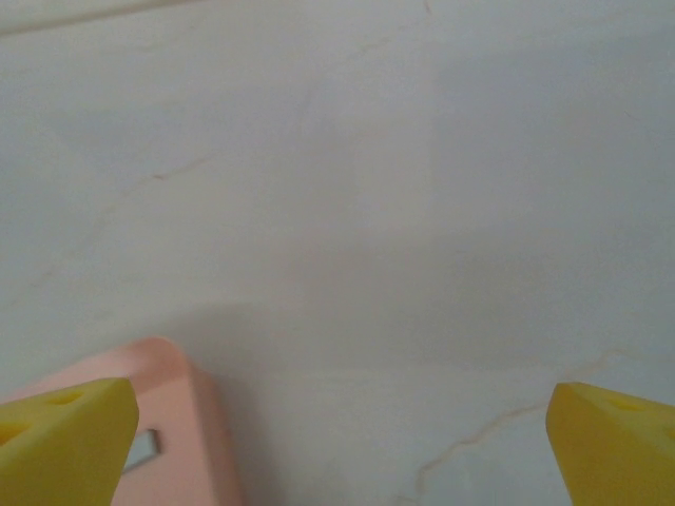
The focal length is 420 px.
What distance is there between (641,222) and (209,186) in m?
0.260

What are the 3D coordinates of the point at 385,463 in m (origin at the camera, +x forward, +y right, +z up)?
(0.184, 0.022, -0.094)

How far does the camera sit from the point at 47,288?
269 millimetres

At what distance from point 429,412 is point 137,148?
283 mm

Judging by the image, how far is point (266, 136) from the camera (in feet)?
0.983

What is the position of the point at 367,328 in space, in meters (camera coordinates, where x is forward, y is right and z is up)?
(0.216, 0.017, -0.039)

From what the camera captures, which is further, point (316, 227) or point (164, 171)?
point (164, 171)

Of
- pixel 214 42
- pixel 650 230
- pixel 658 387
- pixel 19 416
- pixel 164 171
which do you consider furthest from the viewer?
pixel 214 42

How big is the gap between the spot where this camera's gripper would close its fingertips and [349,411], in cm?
11.1

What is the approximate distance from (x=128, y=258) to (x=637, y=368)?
0.288 meters

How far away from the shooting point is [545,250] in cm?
21.9

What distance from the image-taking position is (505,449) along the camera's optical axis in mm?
178

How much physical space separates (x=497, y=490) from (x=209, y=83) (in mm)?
342

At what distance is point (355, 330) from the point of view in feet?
0.711

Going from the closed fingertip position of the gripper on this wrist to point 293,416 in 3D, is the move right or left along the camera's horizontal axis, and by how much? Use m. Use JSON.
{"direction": "left", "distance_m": 0.021}

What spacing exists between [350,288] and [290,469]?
9.4cm

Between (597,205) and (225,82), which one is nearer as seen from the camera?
(597,205)

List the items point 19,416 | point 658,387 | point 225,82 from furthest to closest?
point 225,82 > point 658,387 > point 19,416

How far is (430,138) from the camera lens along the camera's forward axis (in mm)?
270

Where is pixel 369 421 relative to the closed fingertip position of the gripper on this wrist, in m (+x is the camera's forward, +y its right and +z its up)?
(0.100, 0.015, -0.045)

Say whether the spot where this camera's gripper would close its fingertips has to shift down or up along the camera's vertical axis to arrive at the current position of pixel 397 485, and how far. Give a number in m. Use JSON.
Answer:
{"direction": "down", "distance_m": 0.067}

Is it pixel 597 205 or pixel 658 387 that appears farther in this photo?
pixel 597 205

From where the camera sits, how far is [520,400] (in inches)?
7.34

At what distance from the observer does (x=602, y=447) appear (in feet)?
0.248

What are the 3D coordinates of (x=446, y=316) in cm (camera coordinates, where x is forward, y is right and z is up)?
(21.1, 5.7, -3.3)

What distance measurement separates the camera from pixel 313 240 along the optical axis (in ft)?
0.815

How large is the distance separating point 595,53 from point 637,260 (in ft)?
0.527
